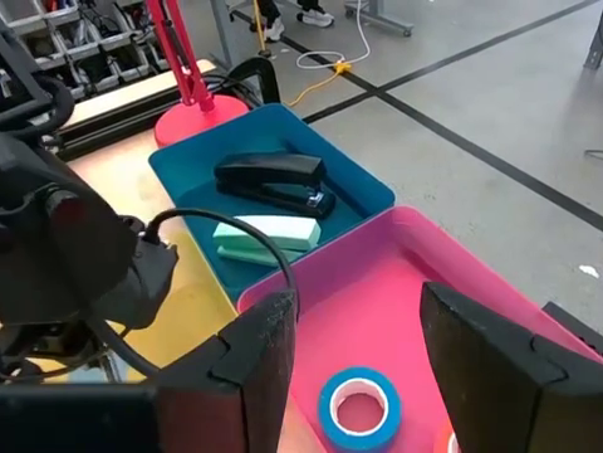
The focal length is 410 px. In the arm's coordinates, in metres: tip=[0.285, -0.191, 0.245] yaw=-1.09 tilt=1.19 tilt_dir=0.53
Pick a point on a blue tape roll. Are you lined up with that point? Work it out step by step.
Blue tape roll: at (357, 409)
Spot straight below the gripper: below the picture
Offset right in the picture: about -0.006 m
Offset up in the picture: about 0.073 m
Picture right, in the arm's axes = (cos(yaw), sin(yaw)) = (cos(-1.09), sin(-1.09)) = (0.462, -0.887)
Picture up, in the arm's axes = (-sin(yaw), cos(yaw)) = (0.887, 0.462)
Move = offset right * picture right + offset up * picture up = -0.006 * (0.462, -0.887) + 0.073 * (0.887, 0.462) = (0.062, 0.039) m
New position = tip + move = (0.285, -0.191) + (0.062, 0.039) = (0.347, -0.152) m
Length of the move = sqrt(0.062^2 + 0.039^2) = 0.073 m
Lined up (within 0.02 m)? 0.073 >= 0.02, so no
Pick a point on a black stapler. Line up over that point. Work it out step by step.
Black stapler: at (273, 183)
Spot straight below the gripper: below the picture
Offset right in the picture: about -0.084 m
Offset up in the picture: about 0.315 m
Picture right, in the arm's axes = (cos(yaw), sin(yaw)) = (cos(-1.09), sin(-1.09)) = (0.462, -0.887)
Picture up, in the arm's axes = (-sin(yaw), cos(yaw)) = (0.887, 0.462)
Move = offset right * picture right + offset up * picture up = -0.084 * (0.462, -0.887) + 0.315 * (0.887, 0.462) = (0.241, 0.220) m
New position = tip + move = (0.285, -0.191) + (0.241, 0.220) = (0.526, 0.029) m
Length of the move = sqrt(0.241^2 + 0.220^2) = 0.326 m
Already lined up (within 0.02 m)? 0.326 >= 0.02, so no
